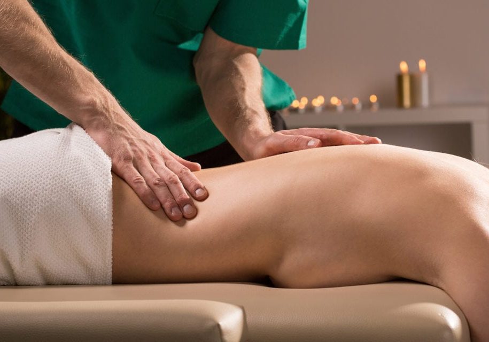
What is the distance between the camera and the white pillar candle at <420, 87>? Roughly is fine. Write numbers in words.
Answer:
Ten feet.
